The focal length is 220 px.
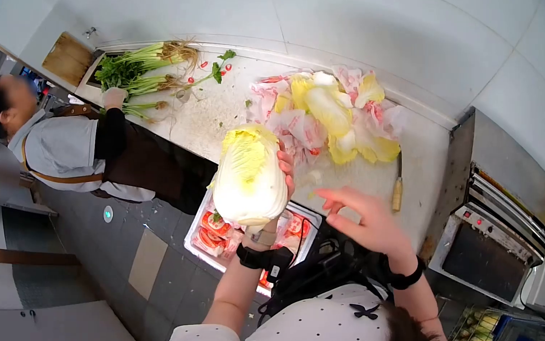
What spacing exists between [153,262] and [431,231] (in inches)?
73.20

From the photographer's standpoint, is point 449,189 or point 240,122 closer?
point 449,189

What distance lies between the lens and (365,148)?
1.968 ft

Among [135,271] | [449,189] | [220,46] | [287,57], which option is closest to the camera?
[449,189]

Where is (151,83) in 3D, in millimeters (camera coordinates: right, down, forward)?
(-540, -403, 837)

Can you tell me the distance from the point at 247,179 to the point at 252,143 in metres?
0.056

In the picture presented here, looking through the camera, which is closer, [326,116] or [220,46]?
[326,116]

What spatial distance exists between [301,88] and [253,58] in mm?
319

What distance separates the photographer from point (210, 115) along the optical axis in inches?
29.77

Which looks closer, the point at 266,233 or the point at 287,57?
the point at 266,233

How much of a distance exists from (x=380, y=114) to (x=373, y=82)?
11.0 centimetres

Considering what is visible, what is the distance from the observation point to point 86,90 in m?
1.078

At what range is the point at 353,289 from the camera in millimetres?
360

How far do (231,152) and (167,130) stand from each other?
61.0 centimetres

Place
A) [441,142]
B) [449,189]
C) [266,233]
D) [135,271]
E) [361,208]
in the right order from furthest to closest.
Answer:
1. [135,271]
2. [441,142]
3. [449,189]
4. [266,233]
5. [361,208]

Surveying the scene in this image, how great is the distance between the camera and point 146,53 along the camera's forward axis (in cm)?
82.5

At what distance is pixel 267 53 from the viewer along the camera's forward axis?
73.1 cm

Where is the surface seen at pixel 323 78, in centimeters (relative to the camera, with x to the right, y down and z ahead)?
(15.9, -29.0, 64.2)

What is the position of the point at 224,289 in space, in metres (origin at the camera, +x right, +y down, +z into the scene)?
(-0.088, 0.216, 0.357)

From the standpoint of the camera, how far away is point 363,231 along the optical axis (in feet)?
0.867

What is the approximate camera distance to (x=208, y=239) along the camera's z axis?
1058 millimetres

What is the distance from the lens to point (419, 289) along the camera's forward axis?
252mm

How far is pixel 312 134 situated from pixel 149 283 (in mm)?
1810
